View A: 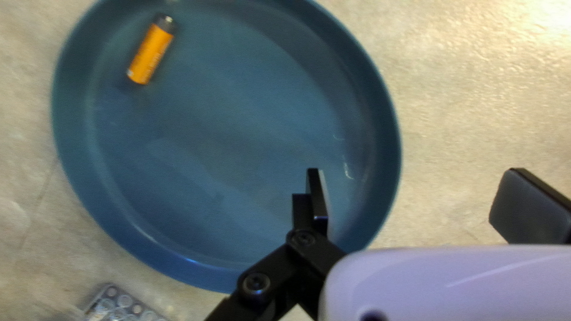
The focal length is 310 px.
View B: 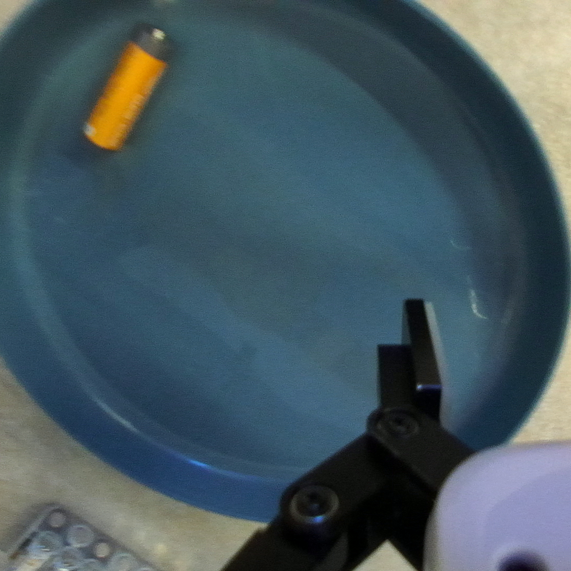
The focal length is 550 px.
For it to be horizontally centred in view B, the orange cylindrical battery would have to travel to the right.
